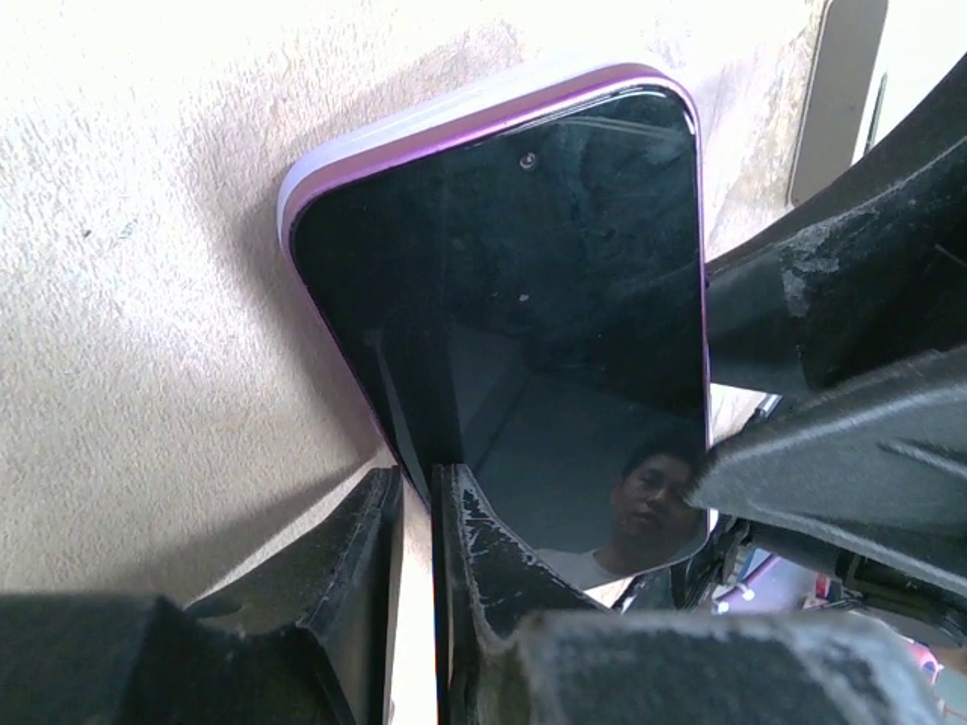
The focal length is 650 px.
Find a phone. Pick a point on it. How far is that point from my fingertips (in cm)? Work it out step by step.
Where the fingertips would meet: pixel (419, 478), depth ~ 14.8 cm
Phone: pixel (490, 219), depth ~ 10.7 cm
Ahead = object depth - fingertip depth = 10.7 - 14.8 = -4.1 cm
Right of the fingertips ~ 1.4 cm
Down from the fingertips ~ -4.9 cm
Straight-line distance = sqrt(ahead**2 + right**2 + down**2) = sqrt((-4.1)**2 + 1.4**2 + (-4.9)**2) = 6.5 cm
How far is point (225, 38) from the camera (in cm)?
10.4
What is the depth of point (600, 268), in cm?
11.8
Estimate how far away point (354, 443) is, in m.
0.15
